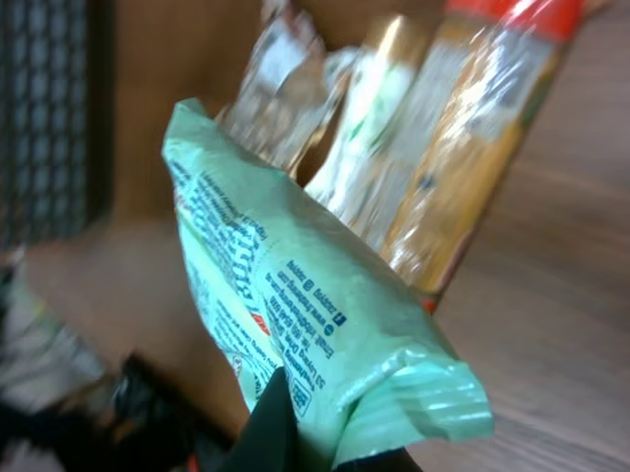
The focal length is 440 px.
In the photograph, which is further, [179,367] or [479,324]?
[179,367]

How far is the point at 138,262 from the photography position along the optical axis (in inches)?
23.41

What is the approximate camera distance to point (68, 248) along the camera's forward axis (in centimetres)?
72.0

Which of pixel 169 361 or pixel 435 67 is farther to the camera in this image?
pixel 169 361

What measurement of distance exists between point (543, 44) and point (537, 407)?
0.237 metres

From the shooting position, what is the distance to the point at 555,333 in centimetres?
28.6

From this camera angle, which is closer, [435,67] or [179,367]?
[435,67]

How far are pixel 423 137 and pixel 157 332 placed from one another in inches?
17.82

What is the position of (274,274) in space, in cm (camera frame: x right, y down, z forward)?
(-0.8, 0.8, 9.1)

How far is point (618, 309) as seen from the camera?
0.864 feet

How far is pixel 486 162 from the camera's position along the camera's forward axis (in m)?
0.280

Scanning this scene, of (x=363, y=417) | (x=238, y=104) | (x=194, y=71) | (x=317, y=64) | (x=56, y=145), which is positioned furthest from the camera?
(x=56, y=145)

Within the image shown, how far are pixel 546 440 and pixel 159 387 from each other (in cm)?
45.0

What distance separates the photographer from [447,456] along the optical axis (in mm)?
344

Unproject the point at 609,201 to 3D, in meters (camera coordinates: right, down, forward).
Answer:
(0.180, -0.021, 0.261)

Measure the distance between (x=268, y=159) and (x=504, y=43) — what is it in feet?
0.693

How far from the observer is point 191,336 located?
53.6 cm

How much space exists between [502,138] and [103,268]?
59.0cm

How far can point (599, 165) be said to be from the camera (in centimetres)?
26.2

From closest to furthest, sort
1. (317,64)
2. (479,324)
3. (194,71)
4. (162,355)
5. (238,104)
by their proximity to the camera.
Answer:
(479,324), (317,64), (238,104), (194,71), (162,355)

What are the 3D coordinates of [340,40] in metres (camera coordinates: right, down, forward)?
(0.021, -0.165, 0.364)

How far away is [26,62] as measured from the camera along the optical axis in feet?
1.588
